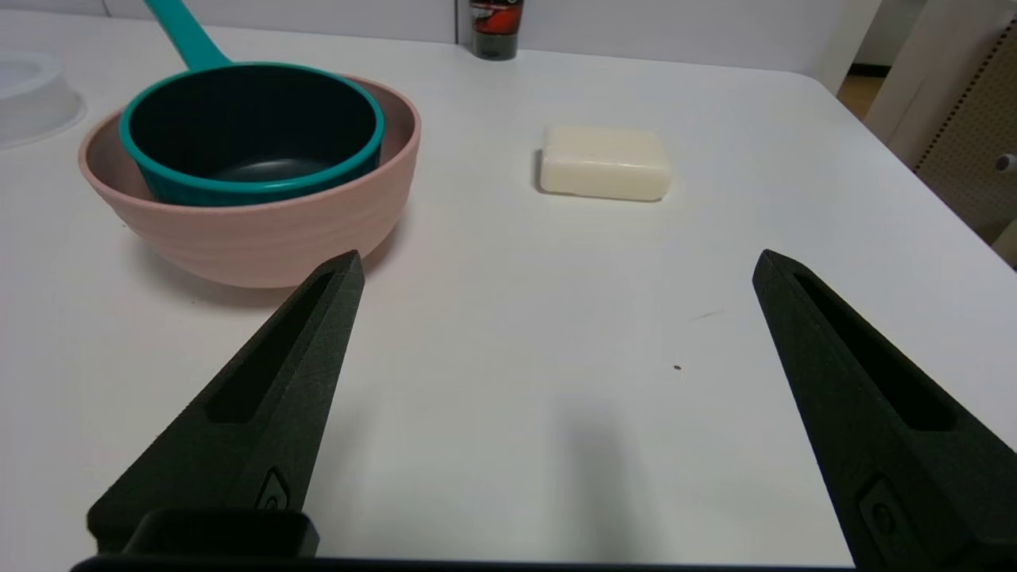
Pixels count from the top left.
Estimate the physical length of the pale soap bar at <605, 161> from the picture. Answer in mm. 84 mm
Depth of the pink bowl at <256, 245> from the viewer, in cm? 21.2 cm
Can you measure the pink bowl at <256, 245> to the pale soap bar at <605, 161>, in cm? 21.8 cm
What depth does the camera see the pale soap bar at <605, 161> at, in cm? 33.7 cm
